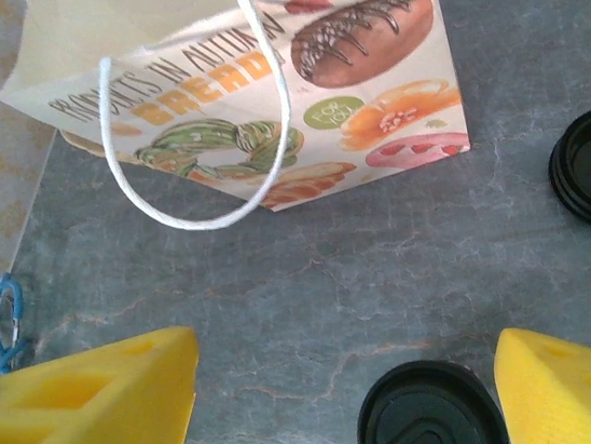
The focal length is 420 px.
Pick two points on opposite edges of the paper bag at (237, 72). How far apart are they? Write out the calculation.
Real size ≈ 23.4 cm
Opposite edges: (13, 72), (454, 72)
Apparent size = 454 - 13 = 441 px
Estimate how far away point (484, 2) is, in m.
0.419
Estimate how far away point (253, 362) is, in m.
0.416
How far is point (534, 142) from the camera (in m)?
0.372
